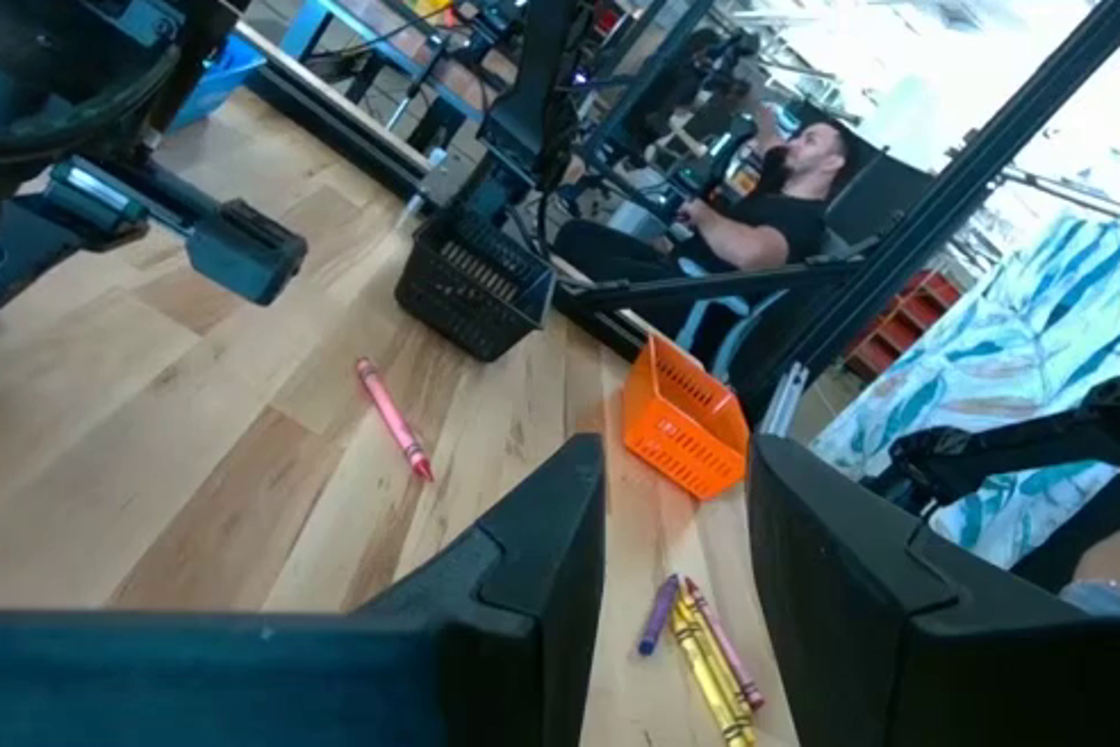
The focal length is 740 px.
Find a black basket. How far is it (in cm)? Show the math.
Pixel: (472, 288)
Endpoints: (414, 244), (537, 327)
Apparent size = sqrt((537 - 414)**2 + (327 - 244)**2) = 148 px
Physical size ~ 10.4 cm
Distance from the camera = focal length * physical size / apparent size = 740 * 10.4 / 148 = 52.0 cm
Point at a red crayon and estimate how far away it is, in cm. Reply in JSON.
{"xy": [397, 427], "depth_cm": 41.7}
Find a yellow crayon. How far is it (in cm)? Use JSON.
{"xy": [690, 647], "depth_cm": 44.6}
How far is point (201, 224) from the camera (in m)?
0.25
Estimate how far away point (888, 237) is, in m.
0.75
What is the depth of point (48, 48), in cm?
20.4
